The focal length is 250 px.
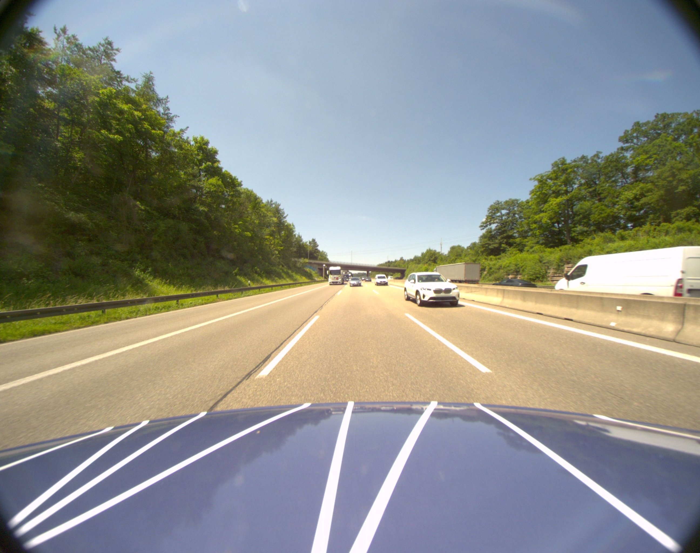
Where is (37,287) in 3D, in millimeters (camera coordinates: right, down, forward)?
(-13381, 377, 10487)

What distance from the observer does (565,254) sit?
3469cm

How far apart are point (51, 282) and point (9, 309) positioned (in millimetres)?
3685

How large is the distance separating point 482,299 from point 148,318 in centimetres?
1590

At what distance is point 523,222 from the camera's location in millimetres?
68751

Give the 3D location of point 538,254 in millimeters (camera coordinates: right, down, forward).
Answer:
(32172, -4322, 42341)

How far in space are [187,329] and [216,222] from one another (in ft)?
87.1

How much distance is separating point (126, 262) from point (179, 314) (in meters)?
9.76

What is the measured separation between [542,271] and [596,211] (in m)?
19.7

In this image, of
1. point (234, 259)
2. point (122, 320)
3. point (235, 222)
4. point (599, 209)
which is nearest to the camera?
point (122, 320)

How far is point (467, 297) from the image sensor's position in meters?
14.3

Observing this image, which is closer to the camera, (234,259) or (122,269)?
(122,269)

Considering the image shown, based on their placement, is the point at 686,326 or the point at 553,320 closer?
the point at 686,326

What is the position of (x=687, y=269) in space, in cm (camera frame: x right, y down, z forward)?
(1097, -33, 803)

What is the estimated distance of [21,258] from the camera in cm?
1214

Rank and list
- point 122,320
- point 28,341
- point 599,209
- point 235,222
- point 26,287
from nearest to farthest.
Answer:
point 28,341, point 122,320, point 26,287, point 235,222, point 599,209

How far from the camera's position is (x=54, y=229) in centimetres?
1478

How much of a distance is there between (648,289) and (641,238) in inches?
1080

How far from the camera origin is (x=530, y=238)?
6301 centimetres

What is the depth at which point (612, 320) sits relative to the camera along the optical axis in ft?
20.8

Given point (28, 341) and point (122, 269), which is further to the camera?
point (122, 269)

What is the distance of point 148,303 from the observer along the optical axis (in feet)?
38.2

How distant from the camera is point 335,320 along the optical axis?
9.36 meters
